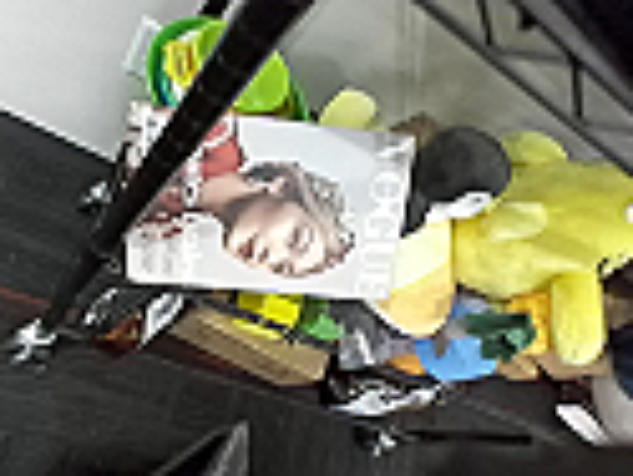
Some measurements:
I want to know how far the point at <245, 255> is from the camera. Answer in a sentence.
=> Relative to the camera, the point at <245, 255> sits at a depth of 454mm.
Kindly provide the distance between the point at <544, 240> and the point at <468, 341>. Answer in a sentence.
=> The estimated distance from the point at <468, 341> to the point at <544, 240> is 181mm.
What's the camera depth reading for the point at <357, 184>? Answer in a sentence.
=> The distance between the lens and the point at <357, 184> is 462mm.
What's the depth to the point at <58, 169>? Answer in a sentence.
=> The z-distance from the camera to the point at <58, 169> is 1004mm.
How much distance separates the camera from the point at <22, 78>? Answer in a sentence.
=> From the lens, the point at <22, 78> is about 777mm away.
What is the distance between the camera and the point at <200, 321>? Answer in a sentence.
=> The camera sees the point at <200, 321> at a depth of 756mm.
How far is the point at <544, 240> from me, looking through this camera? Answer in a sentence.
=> The camera sees the point at <544, 240> at a depth of 509mm.
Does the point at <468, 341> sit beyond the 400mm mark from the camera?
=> Yep.
